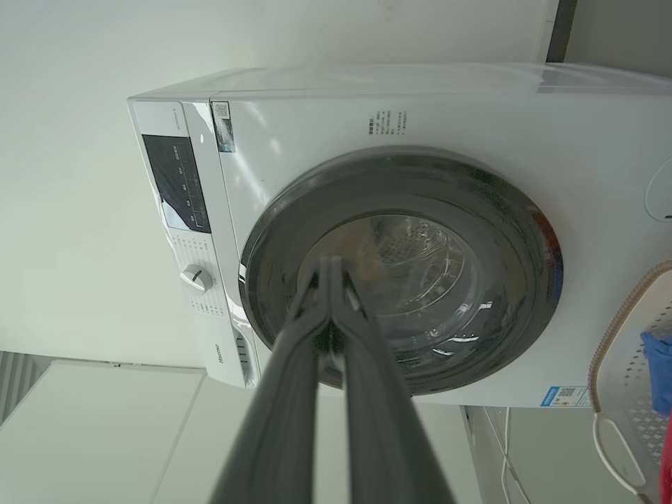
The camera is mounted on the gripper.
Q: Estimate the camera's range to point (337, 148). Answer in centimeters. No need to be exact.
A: 45
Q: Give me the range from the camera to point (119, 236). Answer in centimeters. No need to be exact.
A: 127
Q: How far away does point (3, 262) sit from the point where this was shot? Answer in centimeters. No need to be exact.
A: 137
